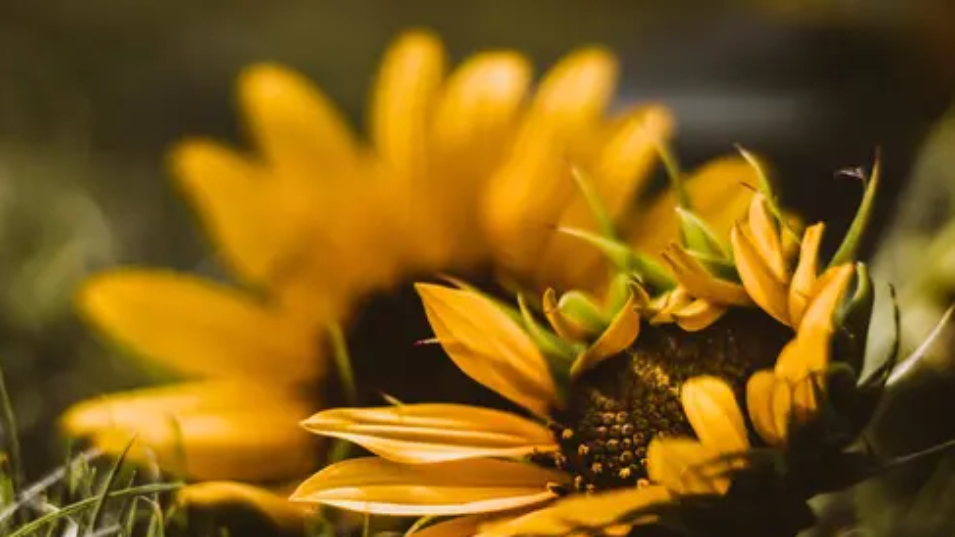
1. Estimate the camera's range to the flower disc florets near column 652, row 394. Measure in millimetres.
~404 mm
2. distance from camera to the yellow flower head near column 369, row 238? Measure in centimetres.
~52.2 cm
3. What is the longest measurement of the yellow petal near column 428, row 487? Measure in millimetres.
~44 mm
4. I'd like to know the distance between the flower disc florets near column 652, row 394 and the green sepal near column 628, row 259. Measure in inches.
~0.9 in
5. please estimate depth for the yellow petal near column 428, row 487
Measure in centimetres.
~40.6 cm
